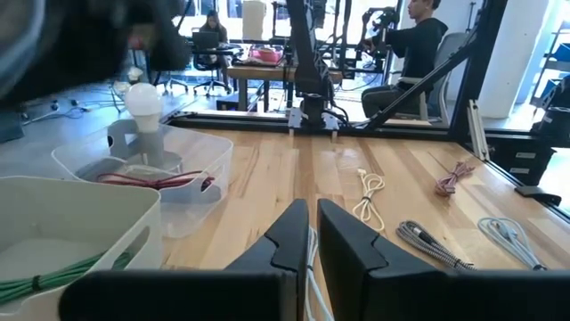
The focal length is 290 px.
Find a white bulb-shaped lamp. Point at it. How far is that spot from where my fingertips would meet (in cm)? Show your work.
Where the fingertips would meet: pixel (313, 214), depth ≈ 11.0 cm
White bulb-shaped lamp: pixel (143, 99), depth ≈ 44.9 cm
Forward = object depth - fingertip depth = 44.9 - 11.0 = 33.9 cm
Right of the fingertips ≈ -23.4 cm
Down from the fingertips ≈ -12.0 cm
Total distance = √(forward² + right² + down²) = √(33.9² + (-23.4)² + (-12.0)²) = 42.9 cm
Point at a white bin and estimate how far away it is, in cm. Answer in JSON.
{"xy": [175, 152], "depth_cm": 54.0}
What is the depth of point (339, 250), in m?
0.075
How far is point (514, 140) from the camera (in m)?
0.707
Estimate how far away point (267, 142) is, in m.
0.672
